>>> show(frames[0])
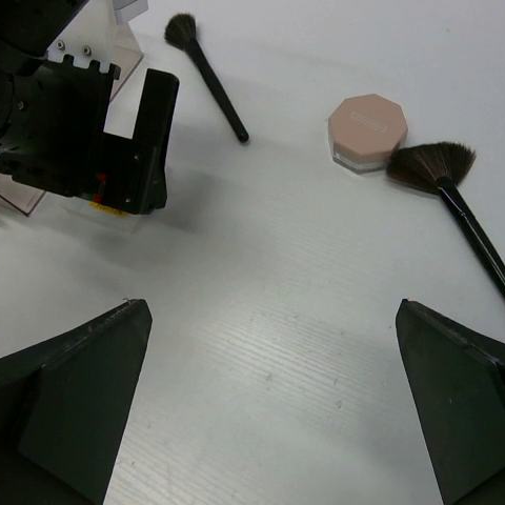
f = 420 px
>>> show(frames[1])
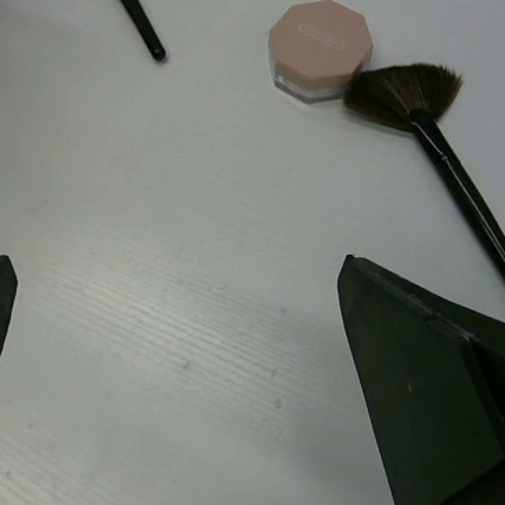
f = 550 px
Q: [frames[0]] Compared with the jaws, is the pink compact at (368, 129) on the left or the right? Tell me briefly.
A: Right!
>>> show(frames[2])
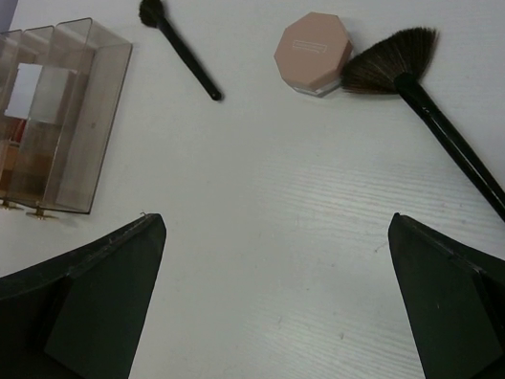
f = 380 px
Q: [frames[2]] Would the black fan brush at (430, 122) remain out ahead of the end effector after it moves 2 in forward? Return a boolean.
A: True
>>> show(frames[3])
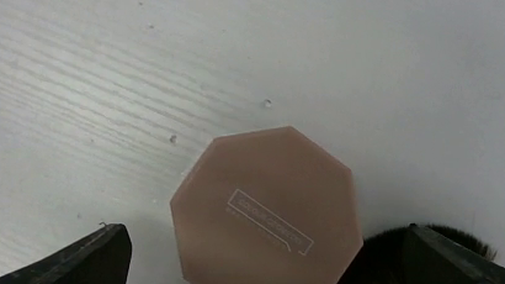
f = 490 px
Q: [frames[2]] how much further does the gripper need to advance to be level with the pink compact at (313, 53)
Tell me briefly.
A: Looks like 7.6 in.
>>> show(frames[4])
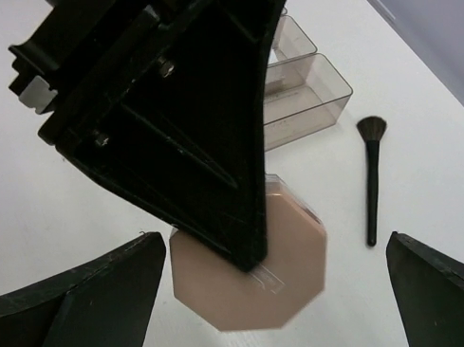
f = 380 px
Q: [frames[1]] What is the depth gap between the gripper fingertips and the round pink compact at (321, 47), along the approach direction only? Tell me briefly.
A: The round pink compact at (321, 47): 8.6 in.
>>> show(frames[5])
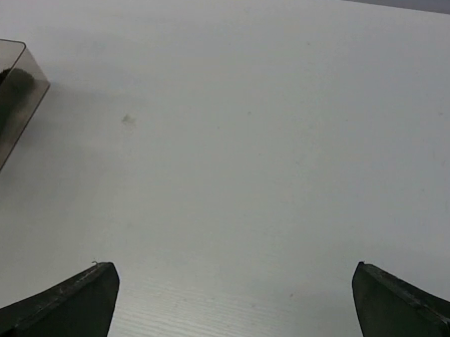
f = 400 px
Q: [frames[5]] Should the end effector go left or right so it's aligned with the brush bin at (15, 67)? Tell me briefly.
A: I'd say left.
